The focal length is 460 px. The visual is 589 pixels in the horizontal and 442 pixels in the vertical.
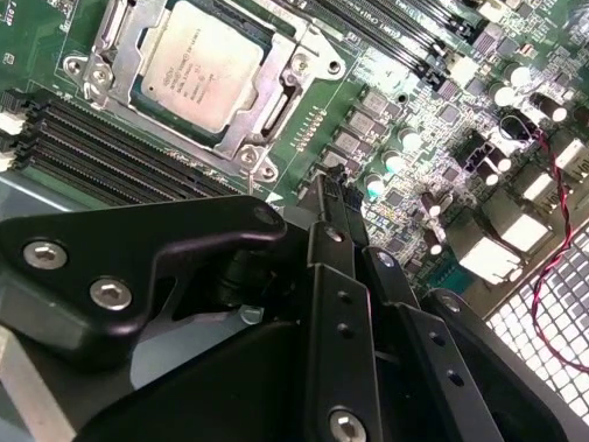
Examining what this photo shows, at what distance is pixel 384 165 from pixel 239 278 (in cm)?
11.9

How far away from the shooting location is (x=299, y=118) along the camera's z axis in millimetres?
204

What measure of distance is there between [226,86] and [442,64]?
0.087 meters

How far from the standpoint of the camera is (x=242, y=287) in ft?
0.363

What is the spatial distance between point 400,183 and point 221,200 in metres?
0.128

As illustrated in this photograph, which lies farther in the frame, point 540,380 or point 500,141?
point 500,141

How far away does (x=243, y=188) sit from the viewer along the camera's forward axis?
223 mm

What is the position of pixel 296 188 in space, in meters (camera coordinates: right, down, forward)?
(0.001, -0.016, 0.221)

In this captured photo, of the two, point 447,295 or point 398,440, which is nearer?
point 398,440

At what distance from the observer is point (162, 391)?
67mm

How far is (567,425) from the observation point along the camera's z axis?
0.291 ft

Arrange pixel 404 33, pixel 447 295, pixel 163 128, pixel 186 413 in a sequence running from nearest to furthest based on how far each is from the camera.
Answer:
pixel 186 413
pixel 447 295
pixel 404 33
pixel 163 128

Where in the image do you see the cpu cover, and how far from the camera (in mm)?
(279,97), 195 mm

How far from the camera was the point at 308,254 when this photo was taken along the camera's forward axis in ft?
0.365

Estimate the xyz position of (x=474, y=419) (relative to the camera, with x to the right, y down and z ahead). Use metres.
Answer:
(0.030, 0.033, 0.076)

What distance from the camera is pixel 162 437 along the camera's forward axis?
0.197ft

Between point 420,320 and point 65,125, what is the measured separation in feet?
0.586

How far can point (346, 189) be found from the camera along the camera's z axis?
0.159 m

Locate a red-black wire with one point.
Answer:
(535, 303)
